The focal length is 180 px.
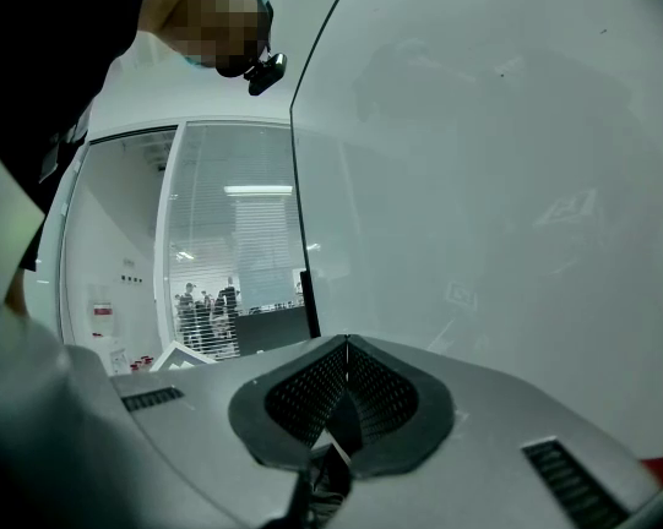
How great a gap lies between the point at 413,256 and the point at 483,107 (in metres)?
0.13

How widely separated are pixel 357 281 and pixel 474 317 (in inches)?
5.93

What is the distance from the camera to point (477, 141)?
0.08 m

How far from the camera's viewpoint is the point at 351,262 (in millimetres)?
249

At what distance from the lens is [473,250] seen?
0.10 meters

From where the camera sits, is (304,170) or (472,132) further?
(304,170)

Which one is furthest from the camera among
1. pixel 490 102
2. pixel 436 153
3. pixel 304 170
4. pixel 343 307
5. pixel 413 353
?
pixel 304 170

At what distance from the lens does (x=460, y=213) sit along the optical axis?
106 mm

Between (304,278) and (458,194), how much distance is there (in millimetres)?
381

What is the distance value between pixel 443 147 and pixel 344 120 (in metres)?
0.18

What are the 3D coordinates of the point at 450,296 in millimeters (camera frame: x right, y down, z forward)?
(88, 26, 121)

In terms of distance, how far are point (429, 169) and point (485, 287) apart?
0.10 meters

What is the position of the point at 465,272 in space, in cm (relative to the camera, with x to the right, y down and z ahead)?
(9.1, 0.7, 10.9)

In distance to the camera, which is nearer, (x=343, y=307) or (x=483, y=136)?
(x=483, y=136)

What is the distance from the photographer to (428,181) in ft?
0.41

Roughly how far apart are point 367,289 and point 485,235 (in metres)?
0.15

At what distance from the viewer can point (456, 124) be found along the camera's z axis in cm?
9.2

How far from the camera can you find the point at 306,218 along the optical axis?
395 mm

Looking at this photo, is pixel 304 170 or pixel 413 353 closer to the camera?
pixel 413 353

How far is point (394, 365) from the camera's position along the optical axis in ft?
0.24

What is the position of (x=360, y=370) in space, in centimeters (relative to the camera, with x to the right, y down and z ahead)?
(1.5, 5.6, 9.1)

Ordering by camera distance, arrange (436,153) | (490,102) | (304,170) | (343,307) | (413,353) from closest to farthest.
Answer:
(490,102) → (436,153) → (413,353) → (343,307) → (304,170)

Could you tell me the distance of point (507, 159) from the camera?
70mm
